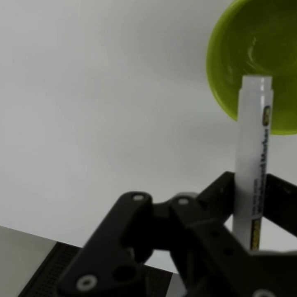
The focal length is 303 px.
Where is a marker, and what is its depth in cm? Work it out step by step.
Position in the image: (252, 163)
Opposite edges: (235, 161), (267, 163)
Apparent size = √((267 - 235)² + (163 - 161)²) = 32 px
Actual size ≈ 1.5 cm
Depth = focal length · actual size / apparent size = 303 · 1.5 / 32 = 14.2 cm
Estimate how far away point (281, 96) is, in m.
0.223
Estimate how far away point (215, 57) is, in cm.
17.7
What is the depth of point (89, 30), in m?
0.279
